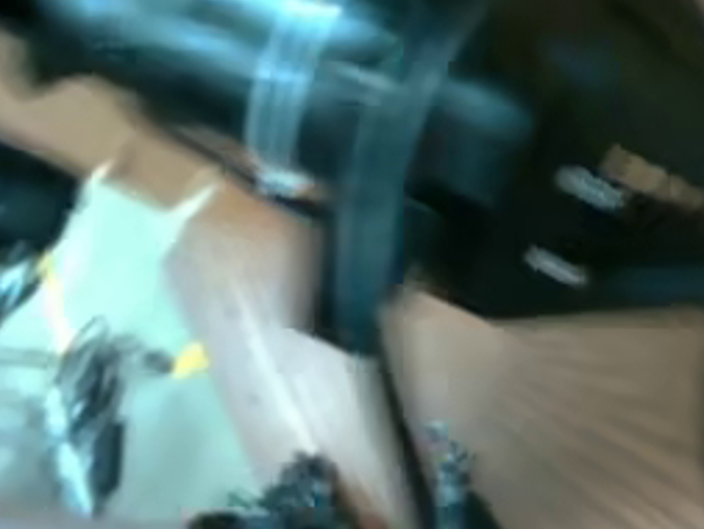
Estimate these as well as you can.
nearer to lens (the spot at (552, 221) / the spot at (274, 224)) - the spot at (552, 221)
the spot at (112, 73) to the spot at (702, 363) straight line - 15.3 inches
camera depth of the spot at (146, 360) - 109.2 inches
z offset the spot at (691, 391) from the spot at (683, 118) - 13.1 inches
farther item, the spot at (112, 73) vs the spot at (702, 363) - the spot at (702, 363)
